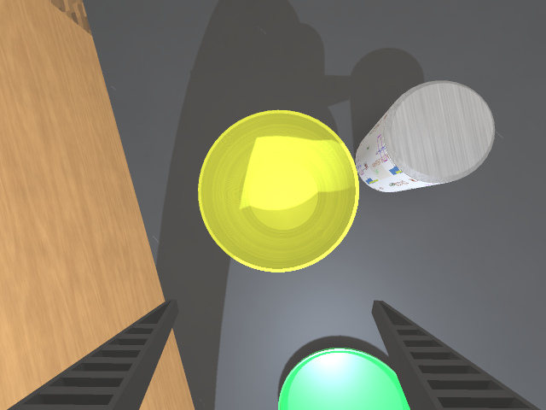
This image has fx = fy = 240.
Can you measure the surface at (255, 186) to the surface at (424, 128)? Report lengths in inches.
7 in
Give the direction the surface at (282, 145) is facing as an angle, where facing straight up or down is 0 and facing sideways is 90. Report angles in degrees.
62 degrees
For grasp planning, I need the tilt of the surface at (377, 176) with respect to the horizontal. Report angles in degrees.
90 degrees
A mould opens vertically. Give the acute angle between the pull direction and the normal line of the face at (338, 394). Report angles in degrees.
0 degrees
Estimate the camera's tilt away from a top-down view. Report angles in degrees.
7 degrees
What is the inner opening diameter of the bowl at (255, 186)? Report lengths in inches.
5 in
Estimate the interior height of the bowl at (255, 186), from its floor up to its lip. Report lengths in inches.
3 in
